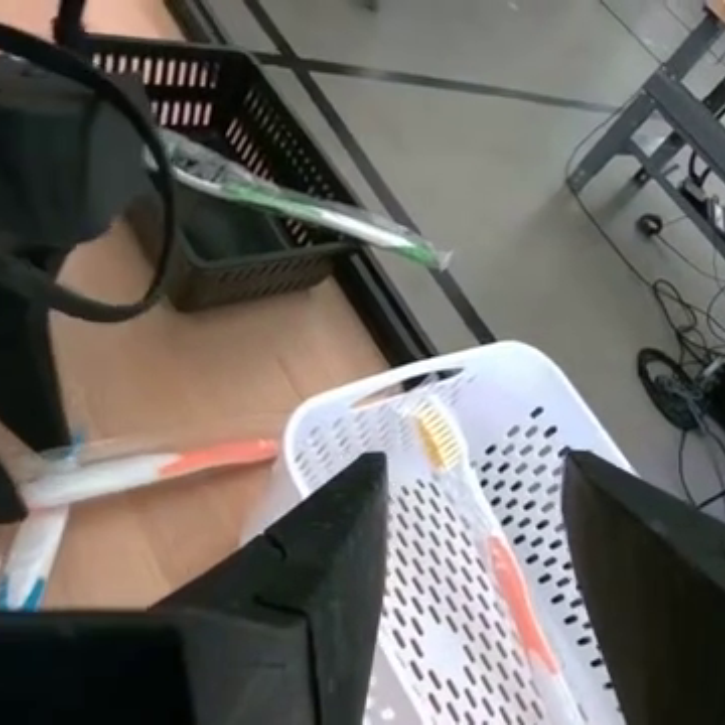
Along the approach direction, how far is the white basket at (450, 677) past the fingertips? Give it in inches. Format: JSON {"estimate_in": 4.6}
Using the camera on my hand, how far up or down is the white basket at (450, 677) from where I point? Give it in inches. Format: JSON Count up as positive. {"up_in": -6.5}
